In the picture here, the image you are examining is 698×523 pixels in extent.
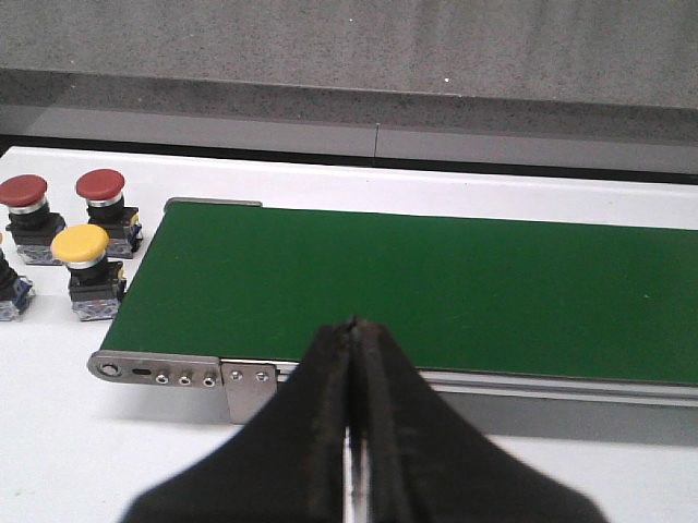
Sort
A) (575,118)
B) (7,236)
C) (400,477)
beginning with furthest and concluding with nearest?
(575,118) → (7,236) → (400,477)

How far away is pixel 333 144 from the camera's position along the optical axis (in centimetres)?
59.8

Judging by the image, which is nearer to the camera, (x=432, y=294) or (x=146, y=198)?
(x=432, y=294)

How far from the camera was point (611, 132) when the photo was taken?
1.849 feet

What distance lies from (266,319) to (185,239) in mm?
104

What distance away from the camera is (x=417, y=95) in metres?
0.543

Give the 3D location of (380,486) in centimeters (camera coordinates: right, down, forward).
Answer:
(0.4, 3.4, 7.2)

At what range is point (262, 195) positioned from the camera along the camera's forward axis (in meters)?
0.562

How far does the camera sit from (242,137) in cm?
59.7

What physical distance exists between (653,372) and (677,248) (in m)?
0.131

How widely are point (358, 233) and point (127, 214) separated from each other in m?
0.208

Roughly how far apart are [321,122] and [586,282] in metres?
0.317

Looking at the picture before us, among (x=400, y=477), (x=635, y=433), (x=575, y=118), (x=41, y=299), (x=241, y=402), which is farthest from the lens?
(x=575, y=118)

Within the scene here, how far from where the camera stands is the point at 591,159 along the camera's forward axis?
0.594 m

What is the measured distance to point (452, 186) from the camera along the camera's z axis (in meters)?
0.586

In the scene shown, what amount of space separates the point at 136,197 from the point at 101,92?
0.119 m

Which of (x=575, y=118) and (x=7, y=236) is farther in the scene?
(x=575, y=118)

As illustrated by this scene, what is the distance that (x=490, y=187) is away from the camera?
58.6 cm

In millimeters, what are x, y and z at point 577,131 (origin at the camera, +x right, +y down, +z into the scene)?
(239, -111, 565)

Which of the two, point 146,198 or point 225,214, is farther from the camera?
point 146,198

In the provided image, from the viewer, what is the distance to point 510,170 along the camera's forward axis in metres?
0.610

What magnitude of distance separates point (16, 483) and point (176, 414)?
100 mm

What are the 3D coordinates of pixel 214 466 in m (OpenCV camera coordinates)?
(-0.017, 0.028, 0.066)
